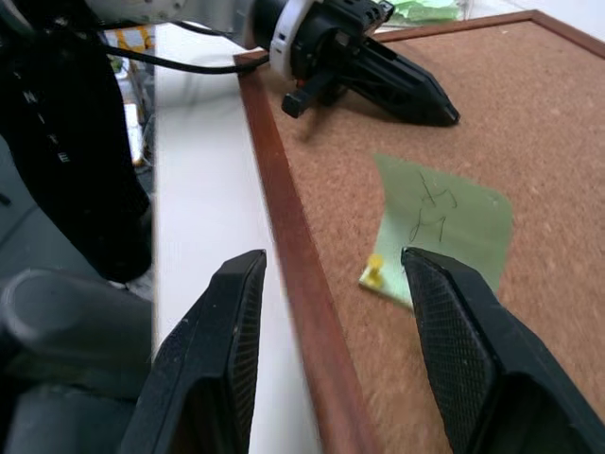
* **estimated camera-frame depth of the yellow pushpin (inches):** 6
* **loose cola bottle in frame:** no
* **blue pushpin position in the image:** not in the image
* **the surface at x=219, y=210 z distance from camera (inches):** 8
